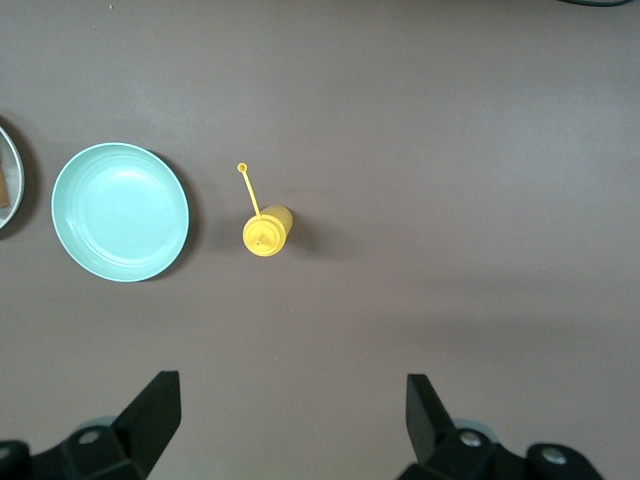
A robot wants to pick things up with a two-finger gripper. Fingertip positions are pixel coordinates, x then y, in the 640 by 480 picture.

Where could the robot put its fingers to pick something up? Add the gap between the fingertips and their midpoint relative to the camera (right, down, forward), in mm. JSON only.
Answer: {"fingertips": [[48, 213], [96, 214]], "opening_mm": 73, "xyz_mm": [-372, -41, 570]}

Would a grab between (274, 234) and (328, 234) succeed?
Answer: No

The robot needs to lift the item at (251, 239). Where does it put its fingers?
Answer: [[240, 227], [294, 230]]

